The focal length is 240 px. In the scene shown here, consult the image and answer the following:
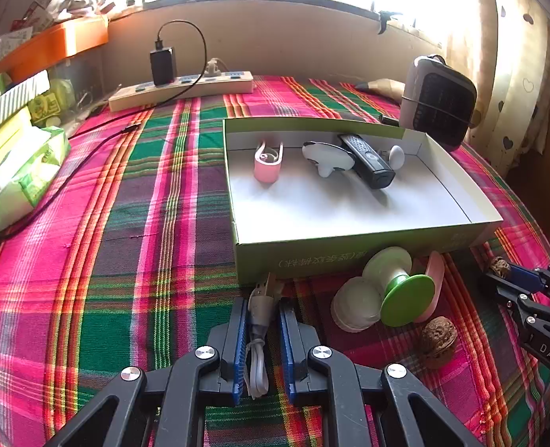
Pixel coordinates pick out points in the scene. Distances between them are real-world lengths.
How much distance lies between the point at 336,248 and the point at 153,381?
0.101 meters

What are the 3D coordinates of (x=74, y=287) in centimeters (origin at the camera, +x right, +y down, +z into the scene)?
(-13.3, 4.0, 11.7)

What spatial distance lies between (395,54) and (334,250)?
0.668 metres

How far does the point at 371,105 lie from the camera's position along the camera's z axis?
0.399 metres

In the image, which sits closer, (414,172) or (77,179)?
(77,179)

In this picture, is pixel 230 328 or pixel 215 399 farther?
pixel 230 328

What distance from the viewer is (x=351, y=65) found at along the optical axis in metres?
0.510

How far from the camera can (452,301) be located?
135 millimetres

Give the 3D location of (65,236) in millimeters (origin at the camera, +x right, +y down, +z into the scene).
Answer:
(-167, 7, 142)

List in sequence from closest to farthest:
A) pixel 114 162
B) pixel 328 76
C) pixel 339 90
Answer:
pixel 114 162, pixel 339 90, pixel 328 76

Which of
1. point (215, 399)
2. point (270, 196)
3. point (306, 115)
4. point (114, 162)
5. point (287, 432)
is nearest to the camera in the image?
point (215, 399)

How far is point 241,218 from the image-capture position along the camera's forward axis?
0.164 m

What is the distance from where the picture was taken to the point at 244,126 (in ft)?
0.680

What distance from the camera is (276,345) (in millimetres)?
112

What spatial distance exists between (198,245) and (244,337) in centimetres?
7.7

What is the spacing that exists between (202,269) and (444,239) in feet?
0.540

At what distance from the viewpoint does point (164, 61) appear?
1.007 feet

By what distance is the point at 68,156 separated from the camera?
0.721 ft

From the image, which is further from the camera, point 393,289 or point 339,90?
point 339,90

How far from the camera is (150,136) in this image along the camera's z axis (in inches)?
9.79

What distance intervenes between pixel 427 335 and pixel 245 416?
101mm

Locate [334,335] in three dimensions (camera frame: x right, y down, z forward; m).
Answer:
(0.032, 0.059, 0.117)

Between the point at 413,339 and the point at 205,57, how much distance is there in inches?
24.45
